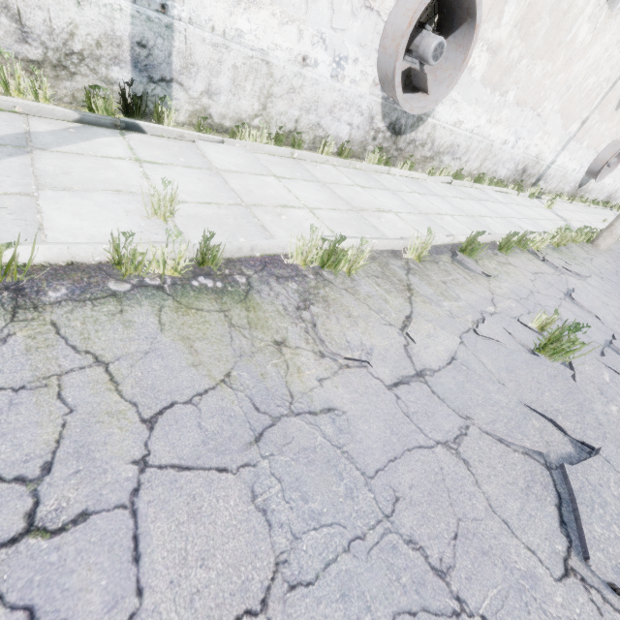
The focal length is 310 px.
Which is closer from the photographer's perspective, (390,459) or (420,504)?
(420,504)

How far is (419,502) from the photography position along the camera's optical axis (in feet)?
5.98

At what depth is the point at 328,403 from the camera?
2.12 metres

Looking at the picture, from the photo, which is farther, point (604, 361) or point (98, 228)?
point (604, 361)

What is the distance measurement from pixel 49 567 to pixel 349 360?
193 centimetres

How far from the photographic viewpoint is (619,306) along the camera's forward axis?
6.07m

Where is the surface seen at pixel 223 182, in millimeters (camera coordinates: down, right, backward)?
(-1729, -1177, -4207)

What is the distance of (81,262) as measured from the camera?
228cm

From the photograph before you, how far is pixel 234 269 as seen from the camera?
2.87 meters

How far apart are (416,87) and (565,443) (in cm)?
803

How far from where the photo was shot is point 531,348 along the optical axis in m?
3.57

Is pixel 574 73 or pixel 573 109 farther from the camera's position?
pixel 573 109

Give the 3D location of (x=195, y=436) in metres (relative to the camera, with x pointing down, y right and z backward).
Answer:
(0.68, -0.62, -1.68)

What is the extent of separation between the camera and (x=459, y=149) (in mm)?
9969

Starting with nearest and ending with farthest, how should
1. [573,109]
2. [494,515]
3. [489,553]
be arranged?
[489,553]
[494,515]
[573,109]

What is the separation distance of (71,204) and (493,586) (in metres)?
3.99

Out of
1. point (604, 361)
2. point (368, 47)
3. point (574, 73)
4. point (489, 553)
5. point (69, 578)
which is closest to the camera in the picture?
point (69, 578)

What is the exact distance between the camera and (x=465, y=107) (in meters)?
8.77

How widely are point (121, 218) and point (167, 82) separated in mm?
3424

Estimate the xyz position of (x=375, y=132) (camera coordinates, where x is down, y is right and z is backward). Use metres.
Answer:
(-4.40, 1.62, -7.67)

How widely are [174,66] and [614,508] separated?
711cm

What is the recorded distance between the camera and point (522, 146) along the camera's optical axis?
12.0m

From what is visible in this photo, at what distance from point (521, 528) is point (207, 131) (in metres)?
6.08
